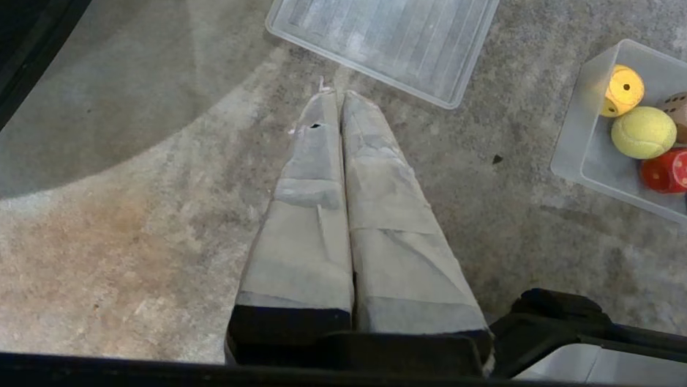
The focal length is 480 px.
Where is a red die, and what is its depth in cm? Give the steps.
Position in the image: (671, 171)
Edges: (672, 149), (674, 192)
Size in the image = √((674 - 672)² + (192 - 149)²) = 43 px
Physical size ≈ 5.4 cm
Depth = focal length · physical size / size in the image = 480 · 5.4 / 43 = 60.3 cm
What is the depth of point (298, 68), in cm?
61.5
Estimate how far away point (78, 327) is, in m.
0.570
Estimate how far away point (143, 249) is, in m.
0.583
